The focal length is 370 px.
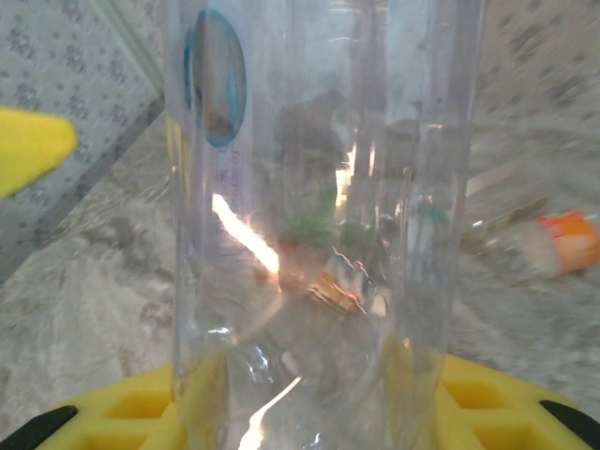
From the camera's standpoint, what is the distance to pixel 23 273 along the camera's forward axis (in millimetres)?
610

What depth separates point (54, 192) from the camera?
0.710 meters

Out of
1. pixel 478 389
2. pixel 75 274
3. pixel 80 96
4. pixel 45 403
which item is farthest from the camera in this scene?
pixel 80 96

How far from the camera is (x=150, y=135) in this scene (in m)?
0.755

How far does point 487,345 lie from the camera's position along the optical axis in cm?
35.3

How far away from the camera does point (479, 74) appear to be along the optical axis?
503mm

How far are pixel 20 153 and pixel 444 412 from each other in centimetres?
24.6

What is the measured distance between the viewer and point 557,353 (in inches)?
13.10

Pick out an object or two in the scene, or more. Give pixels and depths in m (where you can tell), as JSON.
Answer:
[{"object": "orange-labelled bottle", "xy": [562, 242], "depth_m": 0.338}, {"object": "blue oval label", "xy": [217, 80]}]

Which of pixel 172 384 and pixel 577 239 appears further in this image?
pixel 577 239

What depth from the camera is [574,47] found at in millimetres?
428

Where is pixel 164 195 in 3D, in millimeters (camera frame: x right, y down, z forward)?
(-234, -51, 626)

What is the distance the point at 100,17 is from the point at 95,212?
1.270 feet

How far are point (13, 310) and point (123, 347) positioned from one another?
240 mm

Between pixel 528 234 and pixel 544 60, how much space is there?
25.1 cm

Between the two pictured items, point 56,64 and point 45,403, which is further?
point 56,64

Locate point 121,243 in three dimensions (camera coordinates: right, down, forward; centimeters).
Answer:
(-28.9, 2.9, 58.5)

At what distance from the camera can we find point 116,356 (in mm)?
462
